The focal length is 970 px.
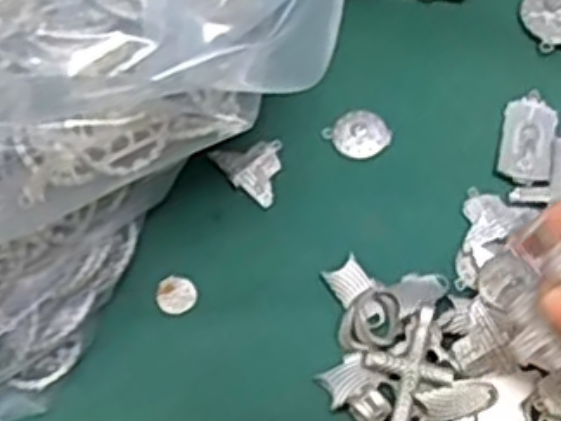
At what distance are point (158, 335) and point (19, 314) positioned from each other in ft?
0.174

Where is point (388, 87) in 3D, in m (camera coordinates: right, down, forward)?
(0.049, -0.055, 0.430)

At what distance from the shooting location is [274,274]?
39.2 cm

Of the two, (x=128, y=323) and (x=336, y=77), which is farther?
(x=336, y=77)

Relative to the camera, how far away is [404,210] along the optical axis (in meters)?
0.404

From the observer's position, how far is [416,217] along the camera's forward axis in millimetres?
401

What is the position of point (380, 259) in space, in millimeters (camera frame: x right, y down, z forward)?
(41, 20, 392)

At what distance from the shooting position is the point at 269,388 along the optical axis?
1.216 ft

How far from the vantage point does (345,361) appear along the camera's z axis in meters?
0.368

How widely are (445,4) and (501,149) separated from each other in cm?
8.1

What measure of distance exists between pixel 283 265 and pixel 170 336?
2.08 inches

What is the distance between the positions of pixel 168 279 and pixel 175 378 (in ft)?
0.133

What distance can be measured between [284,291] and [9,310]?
0.104 meters

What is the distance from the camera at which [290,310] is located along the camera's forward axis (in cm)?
38.4

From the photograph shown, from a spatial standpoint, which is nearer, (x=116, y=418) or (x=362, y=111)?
(x=116, y=418)

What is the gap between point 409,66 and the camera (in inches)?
17.17

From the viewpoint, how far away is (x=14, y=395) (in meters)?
0.371

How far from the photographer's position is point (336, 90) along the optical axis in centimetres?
43.0

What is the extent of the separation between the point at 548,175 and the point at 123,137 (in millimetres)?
176

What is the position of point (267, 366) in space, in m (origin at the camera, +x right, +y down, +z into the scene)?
(-0.005, 0.060, 0.374)
